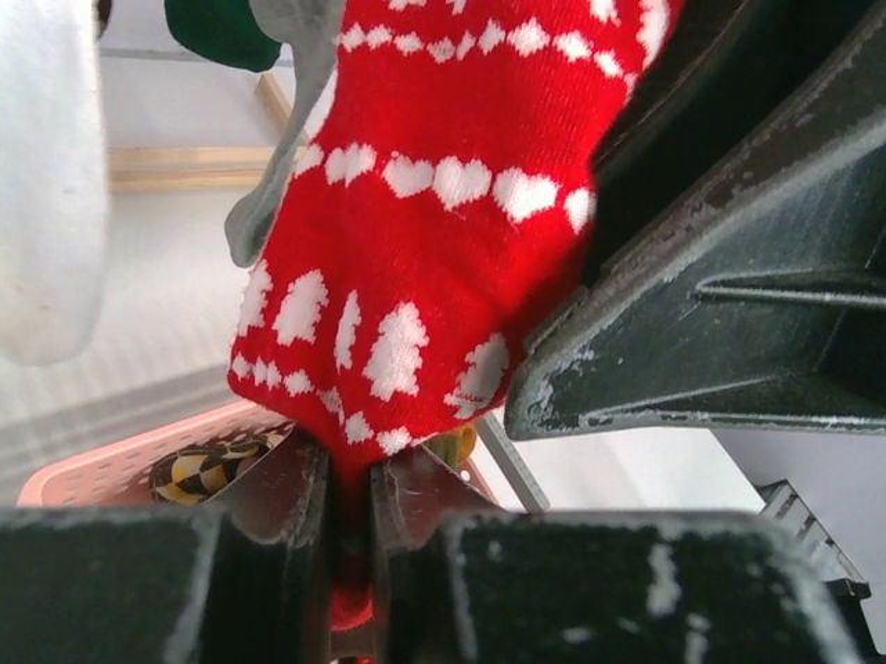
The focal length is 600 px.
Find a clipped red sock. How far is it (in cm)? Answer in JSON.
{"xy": [418, 266], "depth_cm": 9.4}
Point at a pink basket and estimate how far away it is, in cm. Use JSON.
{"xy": [97, 477], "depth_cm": 31.1}
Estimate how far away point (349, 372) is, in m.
0.097
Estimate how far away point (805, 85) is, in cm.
8.6
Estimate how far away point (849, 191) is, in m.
0.091
